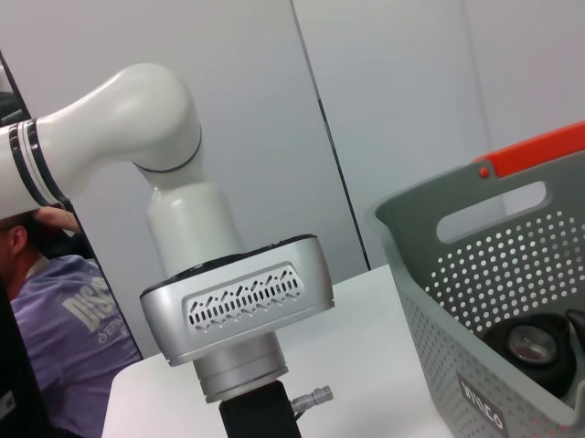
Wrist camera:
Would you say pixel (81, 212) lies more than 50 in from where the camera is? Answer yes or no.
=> No.
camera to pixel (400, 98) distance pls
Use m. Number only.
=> 0.808
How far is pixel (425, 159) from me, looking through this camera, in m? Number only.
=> 0.841
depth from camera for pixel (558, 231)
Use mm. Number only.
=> 531
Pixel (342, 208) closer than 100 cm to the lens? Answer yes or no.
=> Yes.
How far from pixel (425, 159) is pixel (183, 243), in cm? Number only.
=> 54.3
